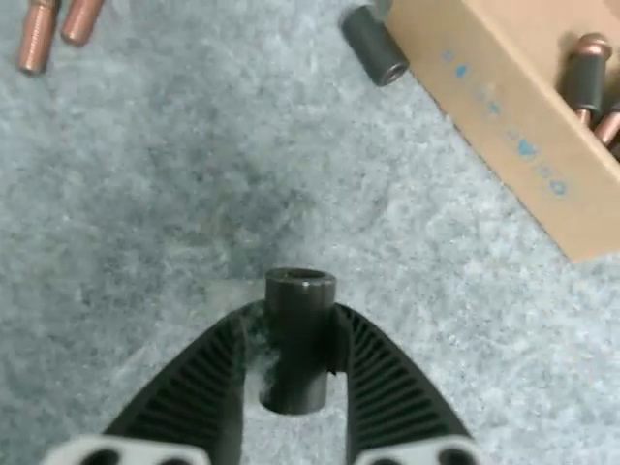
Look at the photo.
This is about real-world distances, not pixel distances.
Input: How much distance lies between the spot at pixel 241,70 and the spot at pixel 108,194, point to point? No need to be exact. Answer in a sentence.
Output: distance from the spot at pixel 241,70 to the spot at pixel 108,194 is roughly 80 mm
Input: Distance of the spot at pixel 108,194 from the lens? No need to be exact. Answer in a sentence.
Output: The distance from the camera to the spot at pixel 108,194 is 173 mm.
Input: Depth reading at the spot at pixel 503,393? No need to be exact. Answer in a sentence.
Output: The camera sees the spot at pixel 503,393 at a depth of 191 mm.
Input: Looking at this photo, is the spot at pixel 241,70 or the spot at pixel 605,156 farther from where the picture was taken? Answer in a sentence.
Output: Comparing the spot at pixel 605,156 and the spot at pixel 241,70, the more distant object is the spot at pixel 241,70.
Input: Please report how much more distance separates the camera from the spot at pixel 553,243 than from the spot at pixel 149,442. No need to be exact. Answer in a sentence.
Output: Relative to the spot at pixel 149,442, the spot at pixel 553,243 is further back by 143 mm.
